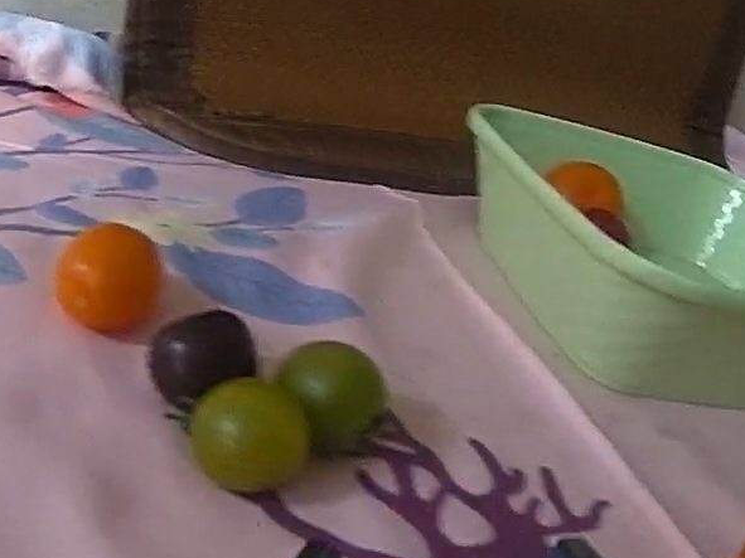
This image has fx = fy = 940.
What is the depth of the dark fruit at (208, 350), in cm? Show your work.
Physical size ≈ 2.9 cm
Edges: (151, 379), (249, 330)
Apparent size = √((249 − 151)² + (379 − 330)²) = 110 px
Distance = focal length × physical size ÷ apparent size = 940 × 2.9 ÷ 110 = 24.8 cm
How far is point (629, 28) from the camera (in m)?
0.55
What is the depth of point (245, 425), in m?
0.21
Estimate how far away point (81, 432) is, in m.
0.22
